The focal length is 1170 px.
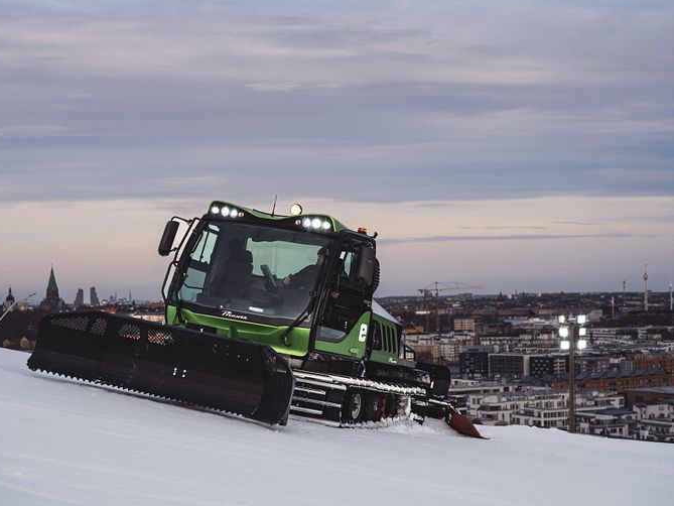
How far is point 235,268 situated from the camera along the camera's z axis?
1387 centimetres

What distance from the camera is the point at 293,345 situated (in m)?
13.2

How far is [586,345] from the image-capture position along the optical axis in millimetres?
35066

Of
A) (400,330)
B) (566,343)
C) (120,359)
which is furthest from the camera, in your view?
(566,343)

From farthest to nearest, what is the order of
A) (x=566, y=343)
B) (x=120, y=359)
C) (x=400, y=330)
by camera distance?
(x=566, y=343) → (x=400, y=330) → (x=120, y=359)

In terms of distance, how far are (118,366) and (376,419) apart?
4061 millimetres

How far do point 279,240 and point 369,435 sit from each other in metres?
2.53

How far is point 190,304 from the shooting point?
1374 centimetres

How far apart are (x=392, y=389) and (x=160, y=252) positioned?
3.80 metres

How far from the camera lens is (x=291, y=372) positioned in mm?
11260

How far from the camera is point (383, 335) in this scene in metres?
15.7

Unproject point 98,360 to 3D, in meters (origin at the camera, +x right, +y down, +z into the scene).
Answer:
(-2.52, 1.13, 12.33)

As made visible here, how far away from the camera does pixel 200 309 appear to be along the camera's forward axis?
1367 centimetres

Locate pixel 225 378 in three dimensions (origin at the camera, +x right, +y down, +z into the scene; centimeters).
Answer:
(-113, 126, 1175)

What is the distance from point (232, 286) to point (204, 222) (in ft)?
3.24

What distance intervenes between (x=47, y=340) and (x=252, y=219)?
2.89m

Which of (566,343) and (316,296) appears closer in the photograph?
(316,296)

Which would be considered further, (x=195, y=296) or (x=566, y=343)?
(x=566, y=343)

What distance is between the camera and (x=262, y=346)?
11.5 metres

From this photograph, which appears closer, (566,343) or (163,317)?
(163,317)

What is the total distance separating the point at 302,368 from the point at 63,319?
8.90 feet

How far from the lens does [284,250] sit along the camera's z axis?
1385 centimetres

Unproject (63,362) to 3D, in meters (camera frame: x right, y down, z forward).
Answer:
(-2.92, 1.17, 12.48)
